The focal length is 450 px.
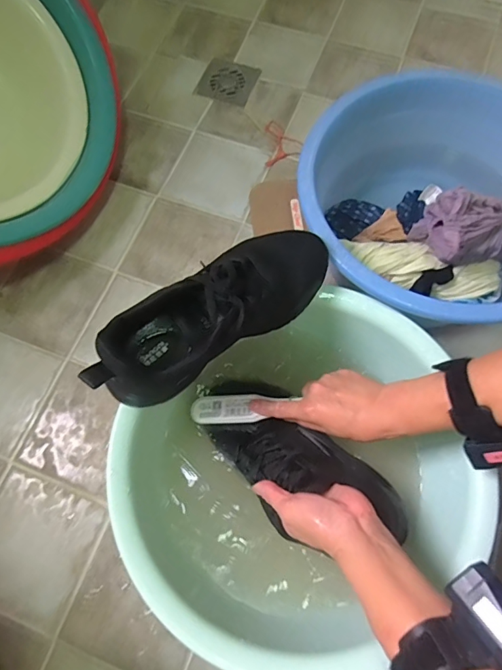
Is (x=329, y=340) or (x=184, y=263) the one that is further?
(x=184, y=263)

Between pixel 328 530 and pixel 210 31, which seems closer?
pixel 328 530

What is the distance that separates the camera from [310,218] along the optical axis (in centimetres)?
53.2

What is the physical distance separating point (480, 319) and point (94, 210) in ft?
1.901

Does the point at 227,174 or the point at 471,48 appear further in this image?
the point at 471,48

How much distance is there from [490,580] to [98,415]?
0.492m

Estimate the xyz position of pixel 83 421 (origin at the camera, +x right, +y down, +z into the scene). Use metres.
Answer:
(-0.231, 0.119, 0.619)

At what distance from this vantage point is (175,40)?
2.845 ft

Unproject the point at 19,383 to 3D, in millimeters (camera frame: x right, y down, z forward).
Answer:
(-329, 69, 636)

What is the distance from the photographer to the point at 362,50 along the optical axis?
0.862 meters

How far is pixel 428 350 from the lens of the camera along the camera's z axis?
511 mm

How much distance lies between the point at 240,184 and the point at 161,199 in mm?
133

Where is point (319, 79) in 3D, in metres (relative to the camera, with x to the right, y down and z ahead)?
(0.129, -0.480, 0.838)

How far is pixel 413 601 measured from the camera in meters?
0.348

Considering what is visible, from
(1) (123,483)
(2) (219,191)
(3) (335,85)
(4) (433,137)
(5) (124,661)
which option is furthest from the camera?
(3) (335,85)

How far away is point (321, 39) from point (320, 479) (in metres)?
0.824

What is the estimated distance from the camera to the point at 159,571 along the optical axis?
436 mm

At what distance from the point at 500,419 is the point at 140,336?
347mm

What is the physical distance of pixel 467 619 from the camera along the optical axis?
12.56 inches

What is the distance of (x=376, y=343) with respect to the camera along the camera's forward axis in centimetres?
54.9

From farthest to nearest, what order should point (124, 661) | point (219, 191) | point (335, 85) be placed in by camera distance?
point (335, 85) > point (219, 191) > point (124, 661)

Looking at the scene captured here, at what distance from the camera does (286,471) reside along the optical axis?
1.573 feet

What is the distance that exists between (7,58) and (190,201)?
342 mm
